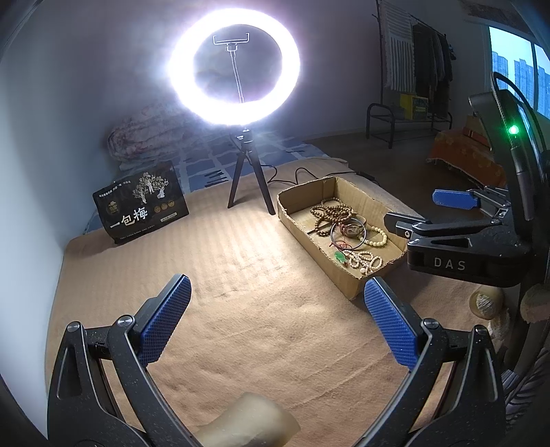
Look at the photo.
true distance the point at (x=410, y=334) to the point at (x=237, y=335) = 27 cm
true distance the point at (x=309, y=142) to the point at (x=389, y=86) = 97 cm
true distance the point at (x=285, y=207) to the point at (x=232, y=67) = 33 cm
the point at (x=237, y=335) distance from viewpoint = 27 cm
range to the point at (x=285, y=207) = 47 cm
